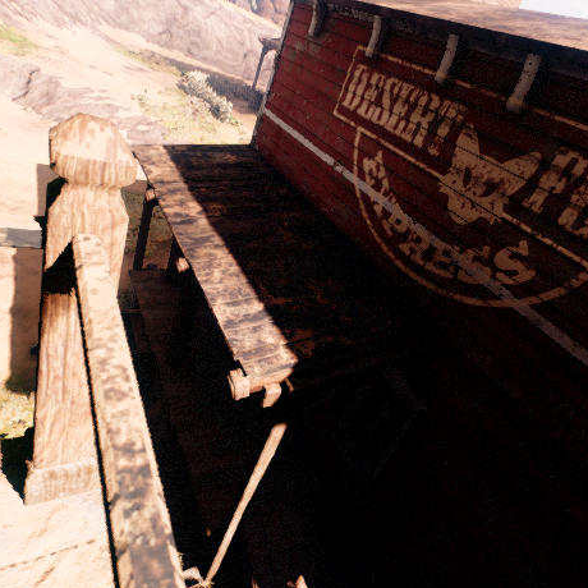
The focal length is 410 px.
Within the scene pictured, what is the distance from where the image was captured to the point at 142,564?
46 centimetres

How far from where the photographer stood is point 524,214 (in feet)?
12.4

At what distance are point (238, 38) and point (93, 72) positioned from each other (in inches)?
936

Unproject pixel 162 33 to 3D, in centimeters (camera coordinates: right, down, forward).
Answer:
(-1071, -2169, 3486)

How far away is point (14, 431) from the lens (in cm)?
671

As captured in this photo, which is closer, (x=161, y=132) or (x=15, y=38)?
(x=161, y=132)

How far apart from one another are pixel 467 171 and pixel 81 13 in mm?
31626

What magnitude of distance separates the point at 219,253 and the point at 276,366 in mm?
1995

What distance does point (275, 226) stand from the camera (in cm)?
605

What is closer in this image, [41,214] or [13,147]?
[41,214]

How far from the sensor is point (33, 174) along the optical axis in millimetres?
13687

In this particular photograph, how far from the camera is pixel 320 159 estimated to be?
668 cm

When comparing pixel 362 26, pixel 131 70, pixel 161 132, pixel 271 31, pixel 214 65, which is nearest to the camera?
pixel 362 26

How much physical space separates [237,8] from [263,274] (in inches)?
1798

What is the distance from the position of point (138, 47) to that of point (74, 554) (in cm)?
3686

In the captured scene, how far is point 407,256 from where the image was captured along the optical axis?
16.5 feet

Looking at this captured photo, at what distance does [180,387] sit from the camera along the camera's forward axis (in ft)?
23.1

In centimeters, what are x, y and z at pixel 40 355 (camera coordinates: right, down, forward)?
(-63, 15, 111)

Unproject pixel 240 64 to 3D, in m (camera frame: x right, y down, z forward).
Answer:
(-4.76, -21.33, 38.18)

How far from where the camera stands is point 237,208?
6.33 meters

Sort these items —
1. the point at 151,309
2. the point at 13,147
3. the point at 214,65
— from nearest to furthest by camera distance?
the point at 151,309 → the point at 13,147 → the point at 214,65

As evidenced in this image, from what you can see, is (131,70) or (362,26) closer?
(362,26)

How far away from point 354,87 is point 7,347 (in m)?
7.52
